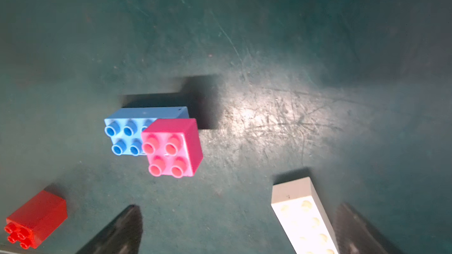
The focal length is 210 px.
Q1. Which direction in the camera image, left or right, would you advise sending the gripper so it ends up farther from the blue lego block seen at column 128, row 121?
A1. right

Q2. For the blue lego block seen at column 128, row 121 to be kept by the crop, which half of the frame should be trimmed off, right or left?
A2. right

